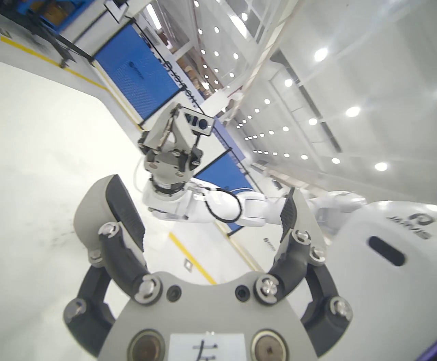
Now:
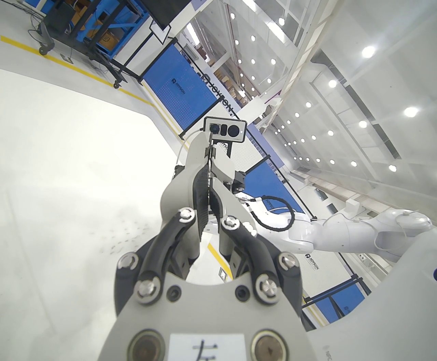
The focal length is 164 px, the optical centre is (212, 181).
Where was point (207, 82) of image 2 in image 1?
[169, 70]
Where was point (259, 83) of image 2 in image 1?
[222, 77]
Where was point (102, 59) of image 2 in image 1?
[47, 34]
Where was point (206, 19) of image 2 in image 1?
[168, 3]
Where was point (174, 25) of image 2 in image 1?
[133, 4]
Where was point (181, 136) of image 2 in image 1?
[140, 125]
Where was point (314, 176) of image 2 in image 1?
[271, 168]
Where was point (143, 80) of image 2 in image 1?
[95, 61]
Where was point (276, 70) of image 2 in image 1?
[238, 65]
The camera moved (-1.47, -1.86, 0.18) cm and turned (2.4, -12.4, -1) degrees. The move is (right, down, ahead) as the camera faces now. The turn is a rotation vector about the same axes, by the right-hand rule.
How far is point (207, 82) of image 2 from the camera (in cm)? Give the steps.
Match in image 1: (169, 70)
Lens distortion: small
With the camera's turn undone = (169, 70) rotated by (-2.4, 12.4, 1) degrees = (208, 83)
Shift in x = 208 − 207 = 1 px, too small to triangulate
Depth by eye ≈ 313.2 cm
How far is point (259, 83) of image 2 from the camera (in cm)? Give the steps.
Match in image 1: (222, 77)
Lens distortion: small
With the camera's turn undone = (222, 77) rotated by (-2.4, 12.4, 1) degrees = (260, 83)
Shift in x = 260 − 259 = 1 px, too small to triangulate
Depth by eye ≈ 634.2 cm
